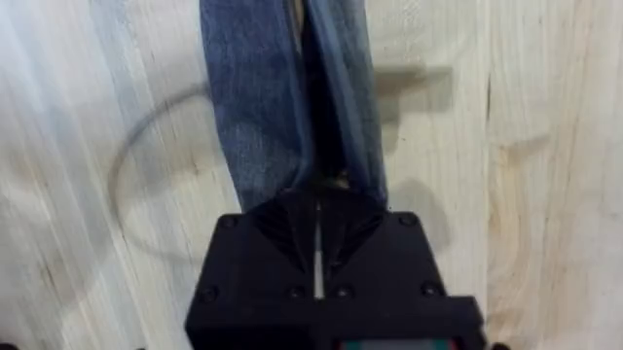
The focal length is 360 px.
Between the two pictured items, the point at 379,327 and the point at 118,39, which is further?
the point at 118,39

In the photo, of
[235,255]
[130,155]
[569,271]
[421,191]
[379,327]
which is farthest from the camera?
[569,271]

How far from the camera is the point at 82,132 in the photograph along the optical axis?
0.783 ft

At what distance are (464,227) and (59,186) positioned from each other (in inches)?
11.70

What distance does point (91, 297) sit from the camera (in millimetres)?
274

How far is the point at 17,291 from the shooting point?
269mm

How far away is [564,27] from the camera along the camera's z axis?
0.781ft

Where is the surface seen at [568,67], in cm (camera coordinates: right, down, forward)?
(17.5, -7.1, 24.6)

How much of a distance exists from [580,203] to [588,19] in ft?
0.443

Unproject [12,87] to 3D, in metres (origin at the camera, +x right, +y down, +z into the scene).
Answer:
(-0.195, -0.053, 0.228)

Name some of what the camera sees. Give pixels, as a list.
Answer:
- bag (268, 97)

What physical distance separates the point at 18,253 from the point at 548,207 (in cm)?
40.0

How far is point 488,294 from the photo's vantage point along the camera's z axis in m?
0.295

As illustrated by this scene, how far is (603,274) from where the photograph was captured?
0.297 metres

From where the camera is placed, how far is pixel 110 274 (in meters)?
0.270

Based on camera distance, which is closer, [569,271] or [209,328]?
[209,328]

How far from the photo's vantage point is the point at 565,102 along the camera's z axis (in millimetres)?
253

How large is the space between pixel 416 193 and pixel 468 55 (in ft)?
0.336
